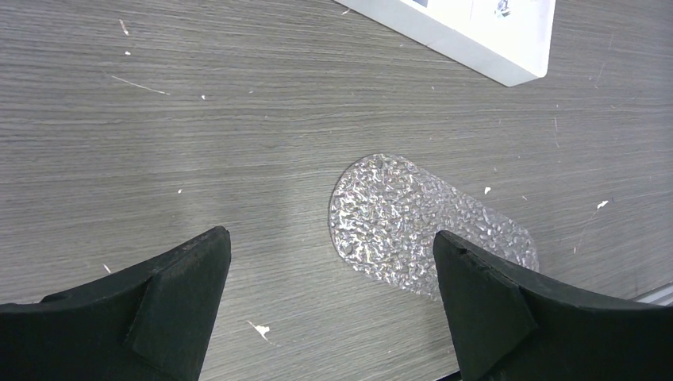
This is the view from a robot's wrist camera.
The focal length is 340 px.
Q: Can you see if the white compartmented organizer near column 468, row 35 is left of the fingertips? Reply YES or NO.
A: NO
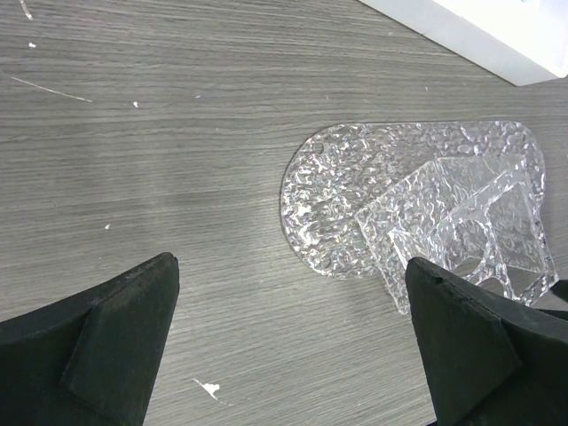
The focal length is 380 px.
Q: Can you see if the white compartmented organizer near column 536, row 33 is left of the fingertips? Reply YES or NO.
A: NO
